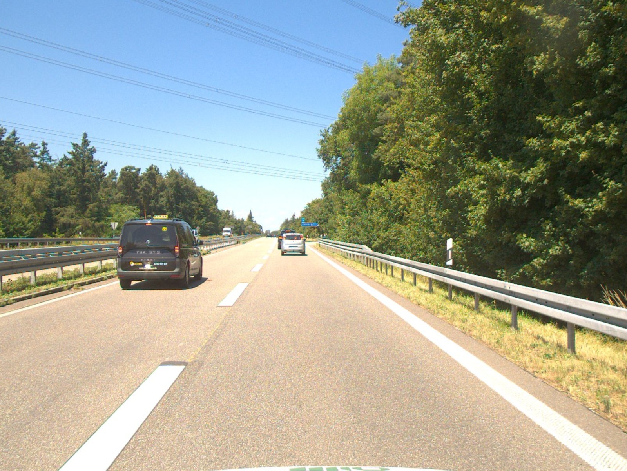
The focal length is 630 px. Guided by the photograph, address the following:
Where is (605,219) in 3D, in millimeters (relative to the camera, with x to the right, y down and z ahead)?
(4590, -246, 9992)

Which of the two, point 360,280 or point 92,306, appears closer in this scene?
point 92,306

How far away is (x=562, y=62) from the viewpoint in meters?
10.7

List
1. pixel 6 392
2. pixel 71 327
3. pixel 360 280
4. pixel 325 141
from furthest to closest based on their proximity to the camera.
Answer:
pixel 325 141 > pixel 360 280 > pixel 71 327 > pixel 6 392

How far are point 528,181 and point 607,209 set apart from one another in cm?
185

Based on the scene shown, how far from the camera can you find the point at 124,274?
49.3 feet

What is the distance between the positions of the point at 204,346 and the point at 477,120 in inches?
346

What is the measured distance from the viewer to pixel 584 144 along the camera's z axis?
34.5ft

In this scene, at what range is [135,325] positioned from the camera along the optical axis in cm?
1072

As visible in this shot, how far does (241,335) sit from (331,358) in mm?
2136

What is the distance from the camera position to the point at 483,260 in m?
15.5

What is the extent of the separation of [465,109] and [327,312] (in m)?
6.19

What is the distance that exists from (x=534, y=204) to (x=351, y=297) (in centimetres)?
498

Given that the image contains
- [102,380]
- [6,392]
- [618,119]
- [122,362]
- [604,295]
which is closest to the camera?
[6,392]

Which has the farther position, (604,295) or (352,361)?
(604,295)

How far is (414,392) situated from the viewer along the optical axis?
6.36 m

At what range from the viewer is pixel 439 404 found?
18.9 ft

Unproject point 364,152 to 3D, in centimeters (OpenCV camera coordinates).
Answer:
(398, -615, 4947)

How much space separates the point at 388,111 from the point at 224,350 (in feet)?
118

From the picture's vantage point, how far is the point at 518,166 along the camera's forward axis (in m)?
12.4

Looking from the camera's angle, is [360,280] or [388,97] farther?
[388,97]

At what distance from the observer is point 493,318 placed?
11572mm

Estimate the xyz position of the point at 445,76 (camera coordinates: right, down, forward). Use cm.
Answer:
(306, -351, 1469)
